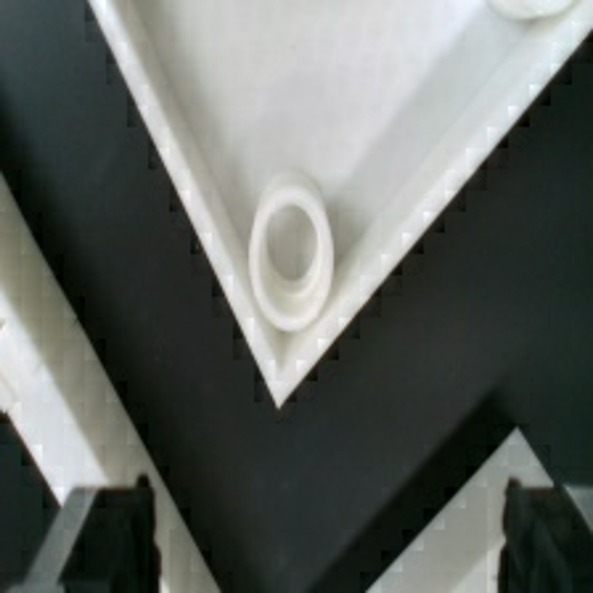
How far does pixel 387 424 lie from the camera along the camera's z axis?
202 mm

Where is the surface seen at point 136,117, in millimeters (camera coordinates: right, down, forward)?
(-69, -41, 176)

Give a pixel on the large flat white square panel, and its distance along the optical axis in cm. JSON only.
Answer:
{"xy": [345, 107], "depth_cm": 17.6}

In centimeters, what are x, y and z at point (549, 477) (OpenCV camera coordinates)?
(11.9, 5.0, 20.2)

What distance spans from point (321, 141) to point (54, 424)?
0.13 m

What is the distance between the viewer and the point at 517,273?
191 mm

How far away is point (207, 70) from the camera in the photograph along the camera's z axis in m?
0.17

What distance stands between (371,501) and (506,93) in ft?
0.40

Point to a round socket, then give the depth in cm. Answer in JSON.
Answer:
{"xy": [292, 252], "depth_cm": 18.2}

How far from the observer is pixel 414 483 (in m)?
0.21

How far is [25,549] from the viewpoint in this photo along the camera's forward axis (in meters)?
0.21

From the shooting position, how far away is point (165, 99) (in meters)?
0.16

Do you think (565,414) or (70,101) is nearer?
(70,101)

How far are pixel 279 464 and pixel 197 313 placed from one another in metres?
0.06

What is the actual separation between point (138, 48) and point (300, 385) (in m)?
0.10

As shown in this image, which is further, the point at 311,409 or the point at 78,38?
the point at 311,409

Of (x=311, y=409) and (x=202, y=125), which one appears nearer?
(x=202, y=125)

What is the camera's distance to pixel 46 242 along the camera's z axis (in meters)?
0.18

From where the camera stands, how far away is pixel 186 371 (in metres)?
0.20
